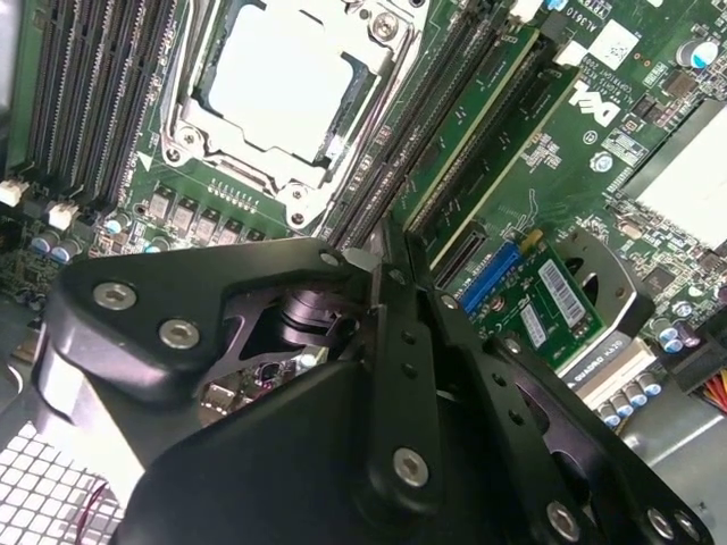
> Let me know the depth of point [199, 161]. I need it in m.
0.18
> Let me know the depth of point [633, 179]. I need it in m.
0.18
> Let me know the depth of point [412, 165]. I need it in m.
0.18
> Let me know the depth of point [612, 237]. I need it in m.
0.19
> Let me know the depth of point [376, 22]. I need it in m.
0.15
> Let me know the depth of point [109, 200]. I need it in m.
0.19
